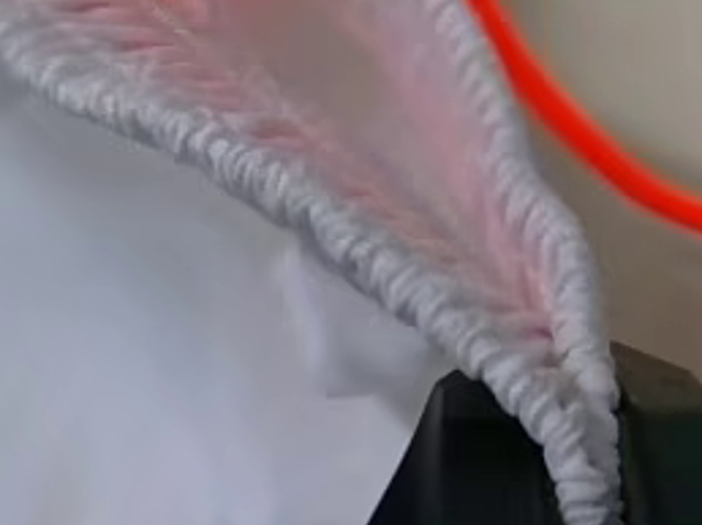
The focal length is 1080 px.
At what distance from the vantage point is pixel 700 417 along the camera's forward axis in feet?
0.23

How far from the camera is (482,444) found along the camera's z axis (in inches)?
2.69

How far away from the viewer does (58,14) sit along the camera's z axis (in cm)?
9.1

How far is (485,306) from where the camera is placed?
0.08 m

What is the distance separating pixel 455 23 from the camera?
0.10m

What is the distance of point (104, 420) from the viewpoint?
180mm

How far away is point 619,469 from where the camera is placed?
0.07 metres

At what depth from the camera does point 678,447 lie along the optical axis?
68 mm

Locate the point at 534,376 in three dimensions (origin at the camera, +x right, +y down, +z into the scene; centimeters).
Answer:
(1.2, 0.8, 7.1)

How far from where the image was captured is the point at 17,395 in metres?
0.19
